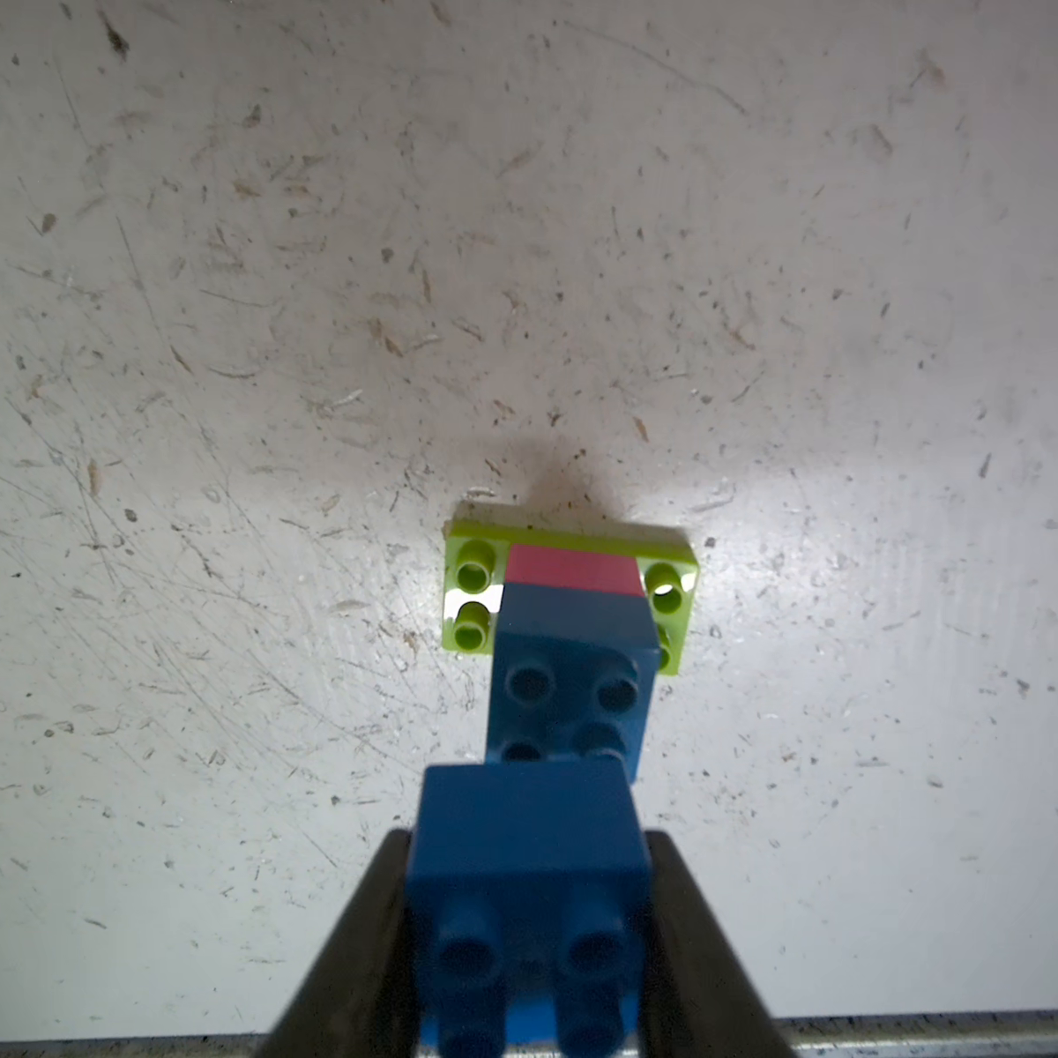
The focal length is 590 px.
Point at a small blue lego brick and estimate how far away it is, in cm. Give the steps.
Position in the image: (528, 857)
Edge pixels: (409, 908), (647, 908)
Size in pixels = 647 - 409 = 238 px
Real size ~ 2.9 cm
Depth = focal length * real size / size in pixels = 590 * 2.9 / 238 = 7.2 cm
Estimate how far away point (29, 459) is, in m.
0.153
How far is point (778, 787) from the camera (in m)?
0.179
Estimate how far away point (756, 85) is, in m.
0.117
